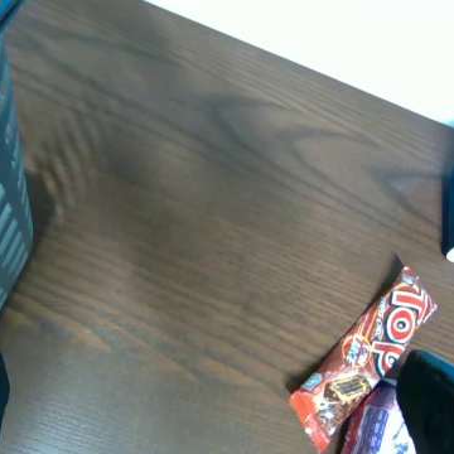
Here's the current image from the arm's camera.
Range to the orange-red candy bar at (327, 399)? 0.327 metres
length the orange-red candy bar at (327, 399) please 0.161 metres
